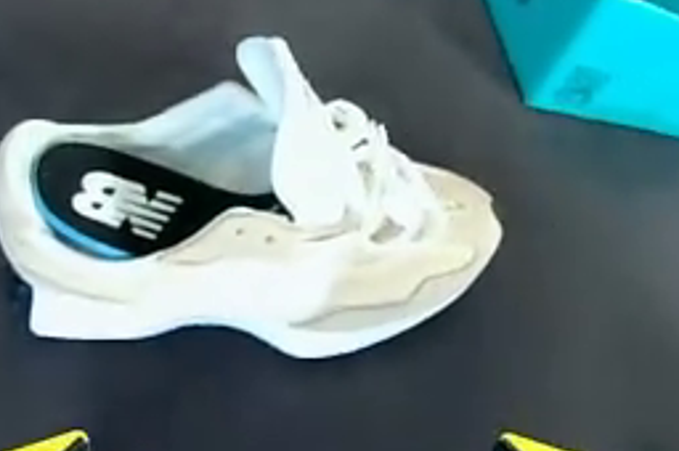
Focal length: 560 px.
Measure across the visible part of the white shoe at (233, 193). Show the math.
Physical size ≈ 15.1 cm
Opposite edges: (197, 95), (295, 356)
Size in pixels = √((295 - 197)² + (356 - 95)²) = 279 px
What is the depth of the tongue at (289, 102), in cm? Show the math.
Physical size ≈ 8.7 cm
Opposite edges: (267, 37), (330, 223)
Size in pixels = √((330 - 267)² + (223 - 37)²) = 196 px
Depth = focal length × physical size / size in pixels = 560 × 8.7 / 196 = 24.9 cm
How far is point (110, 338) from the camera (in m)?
0.301
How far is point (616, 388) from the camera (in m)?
0.342
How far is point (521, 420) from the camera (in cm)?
32.1
